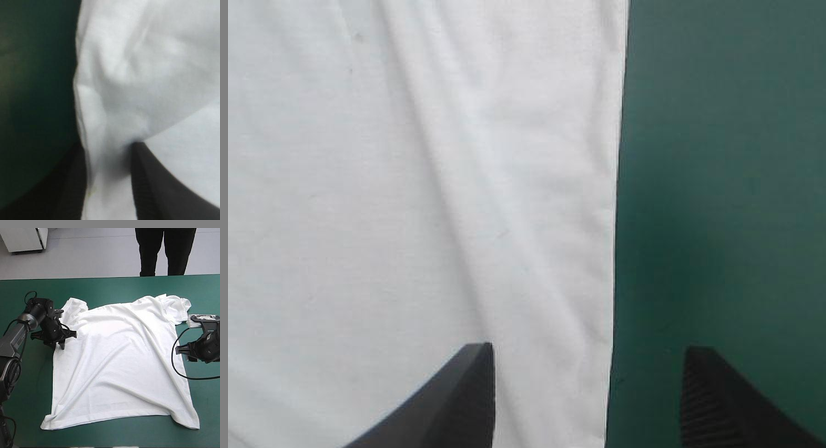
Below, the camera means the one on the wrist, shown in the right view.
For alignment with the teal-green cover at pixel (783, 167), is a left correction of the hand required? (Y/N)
N
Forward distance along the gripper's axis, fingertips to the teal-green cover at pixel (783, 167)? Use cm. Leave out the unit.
13
